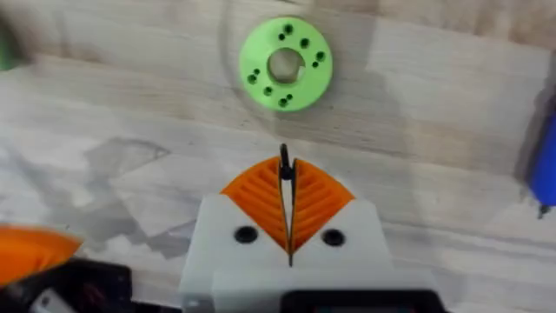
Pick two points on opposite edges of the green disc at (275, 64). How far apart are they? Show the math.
Real size: about 8.8 cm
Edges: (240, 64), (332, 64)
Size in the image = 332 - 240 = 92 px
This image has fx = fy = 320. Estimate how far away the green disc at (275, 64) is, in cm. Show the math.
Distance from the camera = focal length * real size / size in the image = 320 * 8.8 / 92 = 30.6 cm
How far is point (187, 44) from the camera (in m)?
0.32
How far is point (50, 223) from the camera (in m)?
0.43
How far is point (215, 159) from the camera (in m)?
0.38
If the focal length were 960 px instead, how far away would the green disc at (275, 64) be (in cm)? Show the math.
Distance from the camera = focal length * real size / size in the image = 960 * 8.8 / 92 = 91.8 cm
